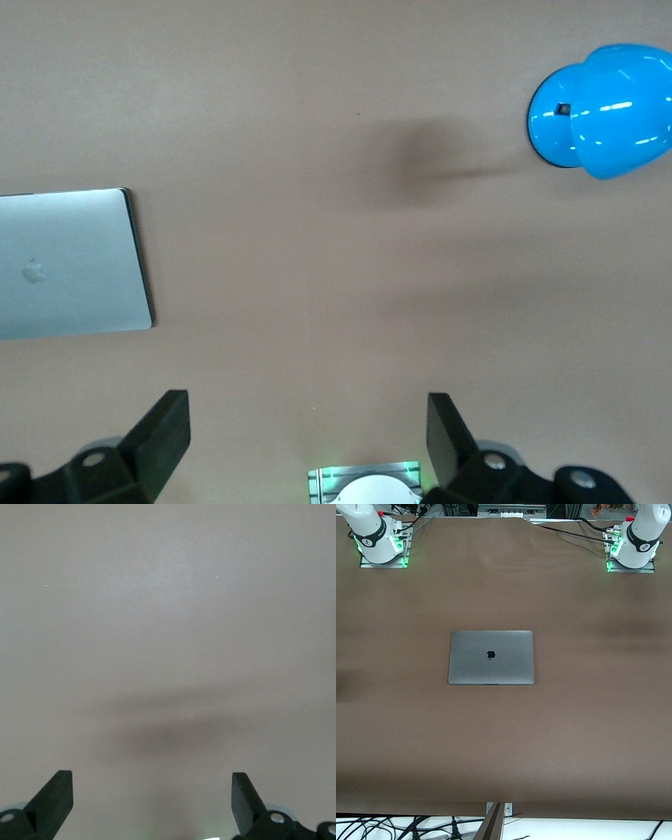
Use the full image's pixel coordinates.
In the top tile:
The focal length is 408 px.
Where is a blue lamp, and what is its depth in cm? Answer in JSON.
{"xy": [604, 106], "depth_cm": 34.4}
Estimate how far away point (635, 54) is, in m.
0.340
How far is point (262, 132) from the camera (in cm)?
55.9
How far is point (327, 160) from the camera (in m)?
0.574
